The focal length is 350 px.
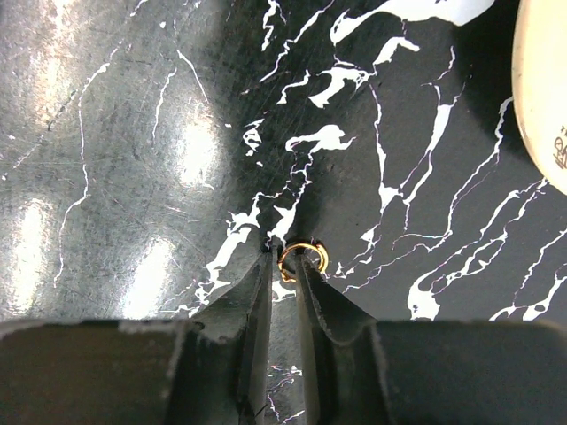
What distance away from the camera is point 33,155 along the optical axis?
11.9 cm

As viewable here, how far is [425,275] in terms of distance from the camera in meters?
0.161

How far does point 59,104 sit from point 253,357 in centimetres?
10.0

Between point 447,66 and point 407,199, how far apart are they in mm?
50

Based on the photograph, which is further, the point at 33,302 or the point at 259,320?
the point at 33,302

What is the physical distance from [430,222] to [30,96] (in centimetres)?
15.1

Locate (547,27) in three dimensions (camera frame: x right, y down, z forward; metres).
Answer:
(0.072, -0.053, 0.096)

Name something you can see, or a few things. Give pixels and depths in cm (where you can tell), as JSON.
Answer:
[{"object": "black marbled table", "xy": [134, 133], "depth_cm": 11.7}, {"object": "tan plate", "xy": [543, 88], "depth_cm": 10.4}, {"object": "gold ring", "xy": [319, 251]}]

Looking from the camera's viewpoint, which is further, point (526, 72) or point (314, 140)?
point (314, 140)

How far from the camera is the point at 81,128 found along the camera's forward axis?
0.376 ft

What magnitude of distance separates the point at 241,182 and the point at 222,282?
5.3cm

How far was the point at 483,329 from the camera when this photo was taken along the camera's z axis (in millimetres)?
33

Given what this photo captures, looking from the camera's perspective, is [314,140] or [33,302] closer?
[314,140]

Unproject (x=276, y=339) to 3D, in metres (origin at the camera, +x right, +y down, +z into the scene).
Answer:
(-0.005, 0.065, 0.183)

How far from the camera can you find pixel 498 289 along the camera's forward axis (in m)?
0.170

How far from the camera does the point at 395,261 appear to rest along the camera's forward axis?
155 millimetres

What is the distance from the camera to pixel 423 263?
0.157 m

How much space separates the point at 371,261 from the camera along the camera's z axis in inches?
6.09
